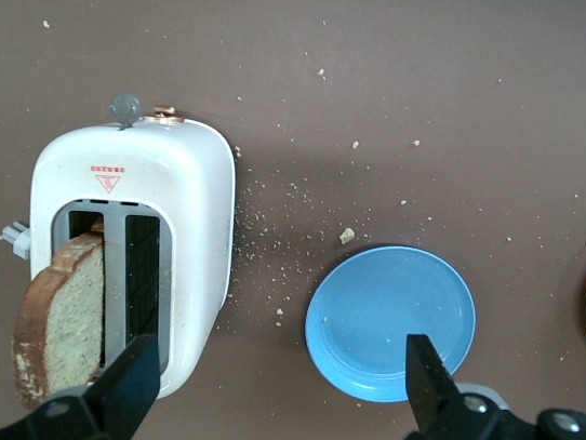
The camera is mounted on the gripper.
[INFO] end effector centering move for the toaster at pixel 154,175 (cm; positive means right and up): -10, 6
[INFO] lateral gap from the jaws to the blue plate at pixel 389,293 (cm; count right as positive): 10
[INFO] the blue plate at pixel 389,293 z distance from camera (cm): 50
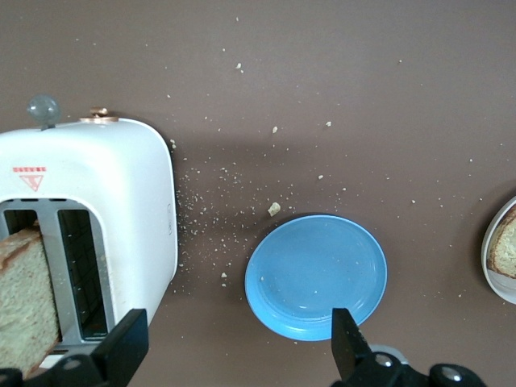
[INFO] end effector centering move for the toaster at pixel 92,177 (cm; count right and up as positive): -12, 7
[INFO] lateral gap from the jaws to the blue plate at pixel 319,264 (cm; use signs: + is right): 9
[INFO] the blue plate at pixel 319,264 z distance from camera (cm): 45
